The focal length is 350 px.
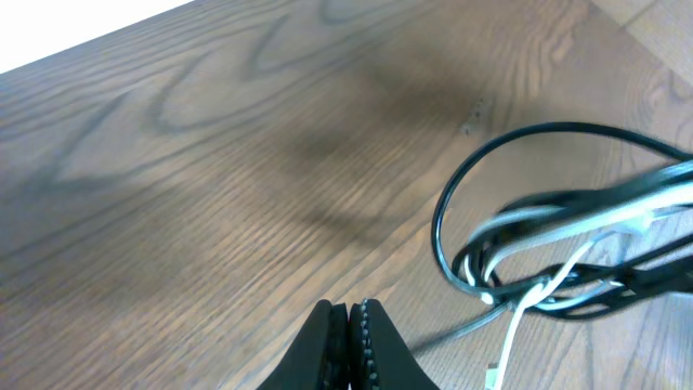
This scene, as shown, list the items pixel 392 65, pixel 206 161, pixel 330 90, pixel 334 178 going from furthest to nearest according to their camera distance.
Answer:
pixel 392 65 > pixel 330 90 > pixel 334 178 > pixel 206 161

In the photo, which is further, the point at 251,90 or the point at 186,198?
the point at 251,90

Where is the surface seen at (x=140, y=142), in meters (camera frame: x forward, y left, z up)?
(0.290, 0.174, 0.044)

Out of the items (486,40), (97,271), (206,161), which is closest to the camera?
(97,271)

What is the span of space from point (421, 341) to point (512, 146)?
27.3cm

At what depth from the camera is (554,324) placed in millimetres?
350

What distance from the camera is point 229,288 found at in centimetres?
26.7

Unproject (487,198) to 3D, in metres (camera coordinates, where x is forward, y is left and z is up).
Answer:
(0.390, -0.154, -0.004)

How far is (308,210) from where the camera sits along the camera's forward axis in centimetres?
31.4

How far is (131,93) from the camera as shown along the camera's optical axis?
305 mm

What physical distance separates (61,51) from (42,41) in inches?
0.62

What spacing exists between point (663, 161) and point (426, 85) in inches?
16.22

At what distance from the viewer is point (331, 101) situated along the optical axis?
375 millimetres

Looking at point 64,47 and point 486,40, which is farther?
point 486,40

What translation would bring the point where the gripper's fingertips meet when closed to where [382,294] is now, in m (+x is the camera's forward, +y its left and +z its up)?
(0.209, -0.030, -0.052)

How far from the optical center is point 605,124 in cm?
53.1

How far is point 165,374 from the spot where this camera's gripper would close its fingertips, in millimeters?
202

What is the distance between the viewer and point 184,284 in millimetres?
258

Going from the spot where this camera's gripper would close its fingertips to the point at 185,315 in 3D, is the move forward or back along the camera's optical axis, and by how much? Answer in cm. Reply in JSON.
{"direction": "forward", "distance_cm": 15.5}

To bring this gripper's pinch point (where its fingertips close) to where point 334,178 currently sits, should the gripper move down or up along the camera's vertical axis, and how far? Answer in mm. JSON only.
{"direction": "up", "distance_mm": 50}

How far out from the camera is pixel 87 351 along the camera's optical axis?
22.4cm

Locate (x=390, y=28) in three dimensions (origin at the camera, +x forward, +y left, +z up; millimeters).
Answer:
(458, -54, 217)

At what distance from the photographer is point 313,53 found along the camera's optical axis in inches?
15.57

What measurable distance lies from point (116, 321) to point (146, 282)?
0.030m

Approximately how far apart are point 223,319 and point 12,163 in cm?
19.1

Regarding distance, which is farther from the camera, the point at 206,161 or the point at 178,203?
the point at 206,161

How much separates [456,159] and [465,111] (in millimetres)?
79
